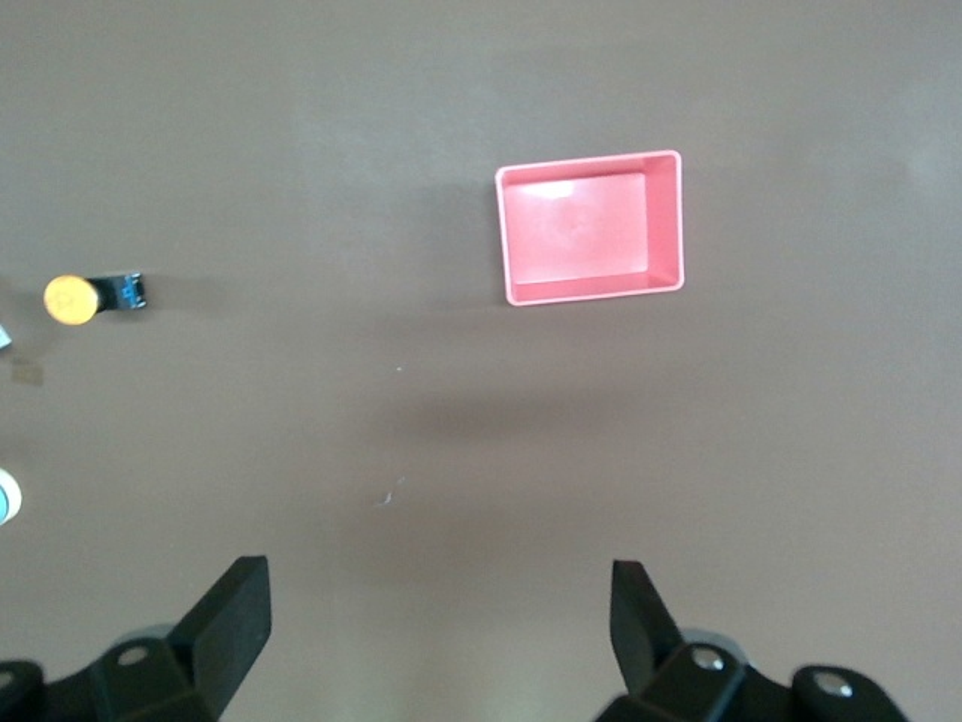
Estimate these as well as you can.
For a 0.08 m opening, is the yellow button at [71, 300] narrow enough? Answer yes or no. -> Yes.
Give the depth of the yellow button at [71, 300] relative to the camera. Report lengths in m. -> 0.457 m.
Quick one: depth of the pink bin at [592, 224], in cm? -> 52.8 cm.
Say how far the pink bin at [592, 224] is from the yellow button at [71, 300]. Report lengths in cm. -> 43.9 cm.
